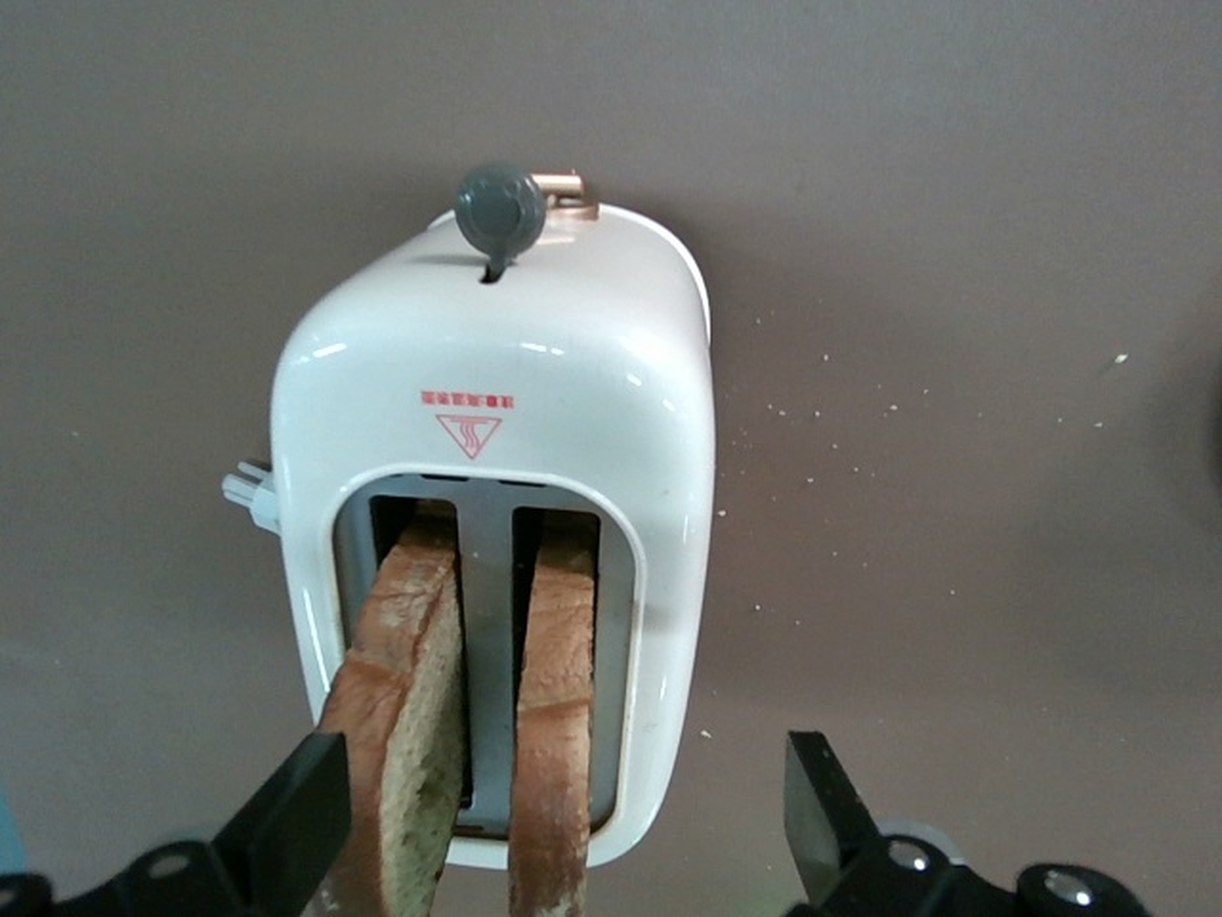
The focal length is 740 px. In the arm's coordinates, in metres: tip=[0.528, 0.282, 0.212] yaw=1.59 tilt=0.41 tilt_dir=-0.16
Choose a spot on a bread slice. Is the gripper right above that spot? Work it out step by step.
Bread slice: pixel (548, 803)
Going straight down, the gripper lands at: (586, 648)
Offset right in the image ≈ -0.005 m
Offset up in the image ≈ -0.016 m
Image right, in the arm's axes = (cos(yaw), sin(yaw)) = (cos(1.59), sin(1.59)) = (-0.019, 1.000)
Image up, in the arm's axes = (-sin(yaw), cos(yaw)) = (-1.000, -0.019)
Move = offset right · image right + offset up · image up = -0.005 · (-0.019, 1.000) + (-0.016) · (-1.000, -0.019) = (0.016, -0.005) m
New position = tip + move = (0.528, 0.282) + (0.016, -0.005) = (0.544, 0.277) m
Distance to move = √(0.016² + (-0.005)²) = 0.017 m
Lined up (within 0.02 m)? 0.017 < 0.02, so yes
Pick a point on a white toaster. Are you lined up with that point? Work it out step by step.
White toaster: pixel (548, 386)
Going straight down, the gripper lands at: (586, 648)
Offset right in the image ≈ -0.010 m
Offset up in the image ≈ 0.061 m
Image right, in the arm's axes = (cos(yaw), sin(yaw)) = (cos(1.59), sin(1.59)) = (-0.019, 1.000)
Image up, in the arm's axes = (-sin(yaw), cos(yaw)) = (-1.000, -0.019)
Move = offset right · image right + offset up · image up = -0.010 · (-0.019, 1.000) + 0.061 · (-1.000, -0.019) = (-0.061, -0.011) m
New position = tip + move = (0.528, 0.282) + (-0.061, -0.011) = (0.467, 0.271) m
Distance to move = √((-0.061)² + (-0.011)²) = 0.062 m
Lined up (within 0.02 m)? 0.062 ≥ 0.02, so no
